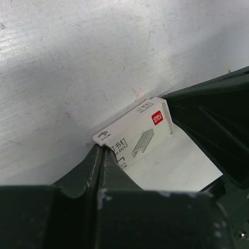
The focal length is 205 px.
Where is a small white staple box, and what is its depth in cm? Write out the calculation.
Location: (137, 138)
Opposite edges: (125, 114), (150, 150)
Apparent size = √((150 - 125)² + (150 - 114)²) = 44 px
Actual size ≈ 3.2 cm
Depth = focal length · actual size / apparent size = 205 · 3.2 / 44 = 14.9 cm
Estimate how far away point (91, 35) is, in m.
0.131
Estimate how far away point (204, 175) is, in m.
0.209
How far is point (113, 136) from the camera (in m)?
0.134
